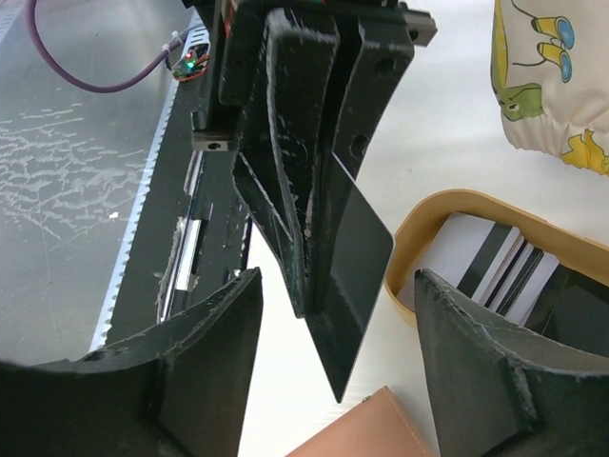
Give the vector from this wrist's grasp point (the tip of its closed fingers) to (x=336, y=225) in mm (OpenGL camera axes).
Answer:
(1, 19, -16)

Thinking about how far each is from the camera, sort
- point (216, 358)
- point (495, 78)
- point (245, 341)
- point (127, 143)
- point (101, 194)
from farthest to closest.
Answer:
point (127, 143), point (101, 194), point (495, 78), point (245, 341), point (216, 358)

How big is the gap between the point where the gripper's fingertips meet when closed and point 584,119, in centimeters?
13.2

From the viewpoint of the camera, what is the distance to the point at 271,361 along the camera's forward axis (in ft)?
1.02

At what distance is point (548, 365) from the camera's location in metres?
0.06

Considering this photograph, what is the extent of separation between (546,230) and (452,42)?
254 mm

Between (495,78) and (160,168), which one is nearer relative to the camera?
(495,78)

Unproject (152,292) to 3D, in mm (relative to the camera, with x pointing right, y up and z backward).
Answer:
(-130, -56, -367)

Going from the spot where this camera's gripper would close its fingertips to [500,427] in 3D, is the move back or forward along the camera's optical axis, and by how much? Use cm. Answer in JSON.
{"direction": "back", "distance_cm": 8.4}

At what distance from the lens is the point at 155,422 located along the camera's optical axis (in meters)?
0.07

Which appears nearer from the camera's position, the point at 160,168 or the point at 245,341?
the point at 245,341

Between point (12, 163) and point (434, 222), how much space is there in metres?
0.50

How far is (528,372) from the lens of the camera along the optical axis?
0.06 metres

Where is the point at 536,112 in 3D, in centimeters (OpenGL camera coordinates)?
(11.5, 5.7, -19.3)

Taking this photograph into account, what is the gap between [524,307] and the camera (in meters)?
0.25

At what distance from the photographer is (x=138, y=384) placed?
0.06 meters

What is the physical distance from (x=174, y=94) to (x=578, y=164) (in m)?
0.44

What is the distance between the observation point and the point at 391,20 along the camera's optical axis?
5.47 inches

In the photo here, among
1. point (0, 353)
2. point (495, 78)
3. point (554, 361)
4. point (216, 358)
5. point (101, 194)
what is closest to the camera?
point (554, 361)

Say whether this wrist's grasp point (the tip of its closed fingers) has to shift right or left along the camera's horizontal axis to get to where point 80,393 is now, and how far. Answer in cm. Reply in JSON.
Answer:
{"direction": "left", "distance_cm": 3.7}

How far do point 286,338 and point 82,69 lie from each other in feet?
1.63

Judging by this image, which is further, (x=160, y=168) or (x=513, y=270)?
(x=160, y=168)

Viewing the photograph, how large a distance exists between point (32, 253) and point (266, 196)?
0.36 meters

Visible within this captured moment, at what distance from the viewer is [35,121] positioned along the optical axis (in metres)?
0.55

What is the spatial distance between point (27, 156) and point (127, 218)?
19.9 cm

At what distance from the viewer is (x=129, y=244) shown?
0.40 metres

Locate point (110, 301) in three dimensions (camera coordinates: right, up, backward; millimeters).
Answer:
(-169, -64, -376)
